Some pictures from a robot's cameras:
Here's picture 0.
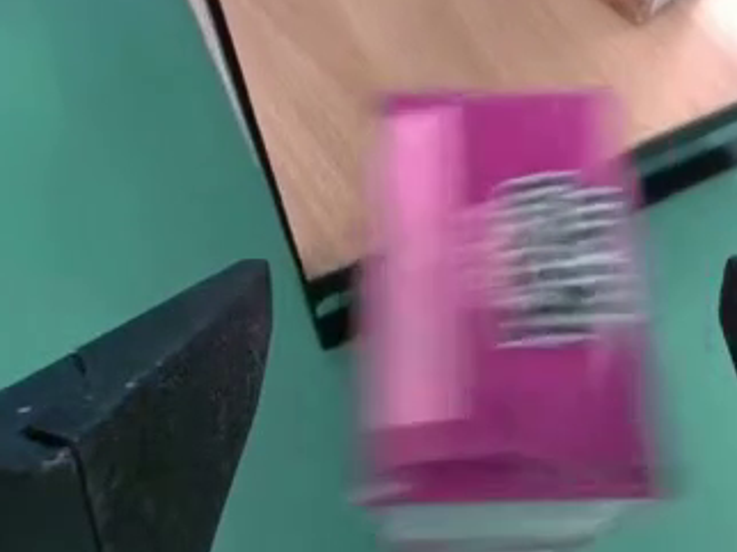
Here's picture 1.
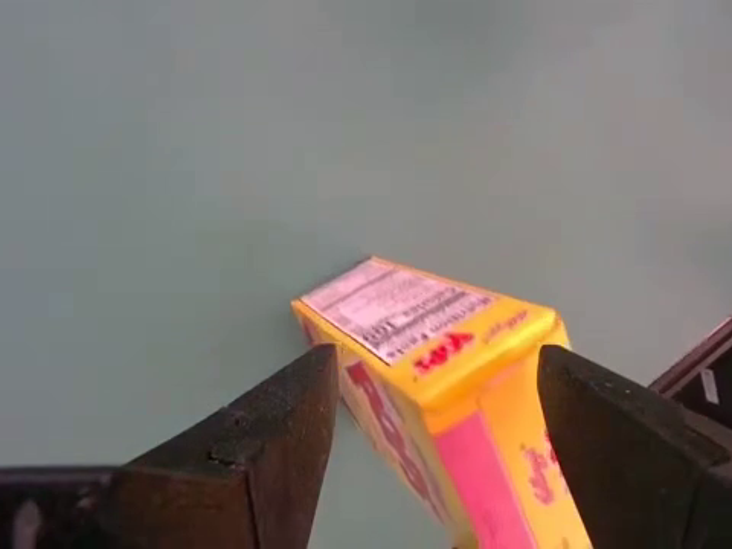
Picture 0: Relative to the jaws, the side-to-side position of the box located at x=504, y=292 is 0.2 centimeters left.
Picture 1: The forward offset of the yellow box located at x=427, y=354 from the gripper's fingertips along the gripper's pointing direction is 1.3 centimeters.
